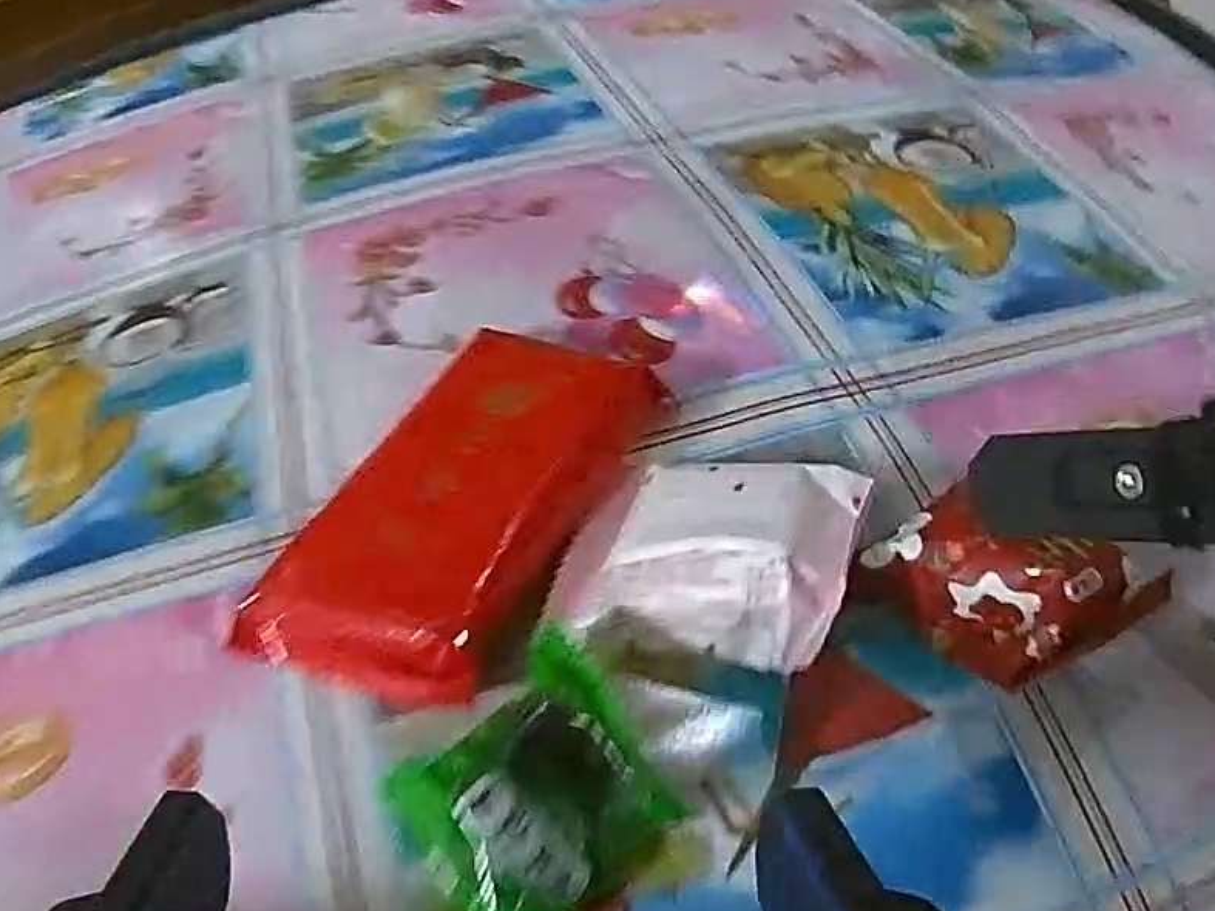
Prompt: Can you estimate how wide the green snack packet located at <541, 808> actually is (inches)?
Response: 1.7 in.

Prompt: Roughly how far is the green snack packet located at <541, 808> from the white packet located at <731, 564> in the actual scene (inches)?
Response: 2.3 in.

